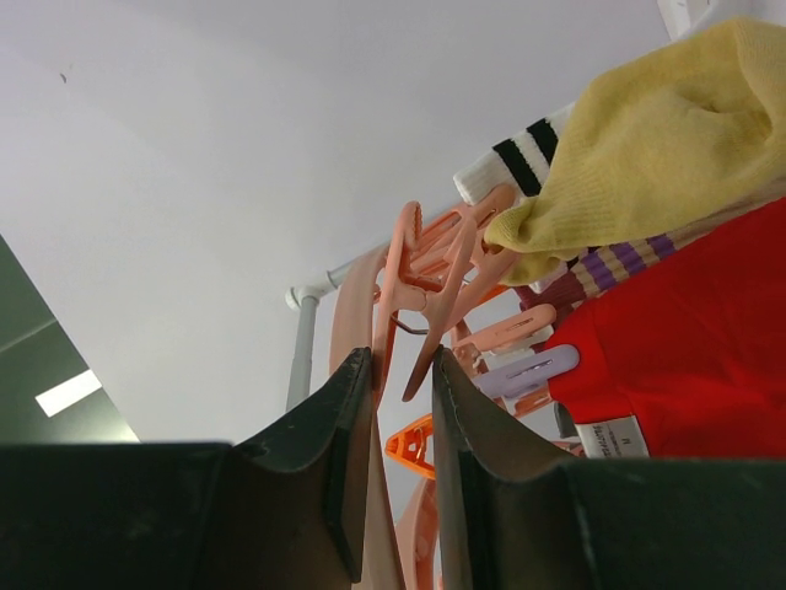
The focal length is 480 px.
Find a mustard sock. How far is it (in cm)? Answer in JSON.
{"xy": [676, 134], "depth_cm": 16.1}
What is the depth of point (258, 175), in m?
0.662
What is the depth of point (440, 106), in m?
0.615
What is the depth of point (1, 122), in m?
0.663
